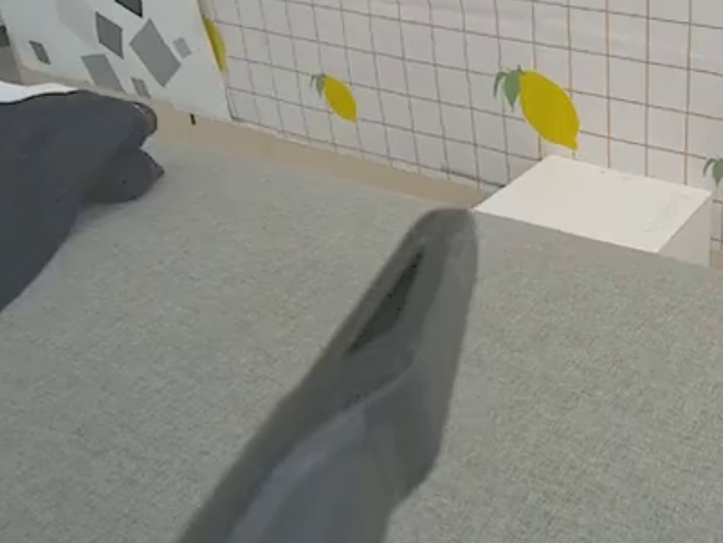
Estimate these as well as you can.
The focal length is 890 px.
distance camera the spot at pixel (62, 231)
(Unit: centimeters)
Approximately 54.0 cm.
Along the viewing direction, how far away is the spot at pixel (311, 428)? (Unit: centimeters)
The depth is 8.3 cm.
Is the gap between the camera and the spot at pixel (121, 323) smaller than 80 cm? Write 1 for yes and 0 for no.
1
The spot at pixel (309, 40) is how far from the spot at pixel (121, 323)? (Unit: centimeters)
roughly 88.8 cm
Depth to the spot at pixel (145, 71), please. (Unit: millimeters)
It's about 1565 mm away.
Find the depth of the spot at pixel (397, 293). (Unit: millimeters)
I'd say 98 mm.
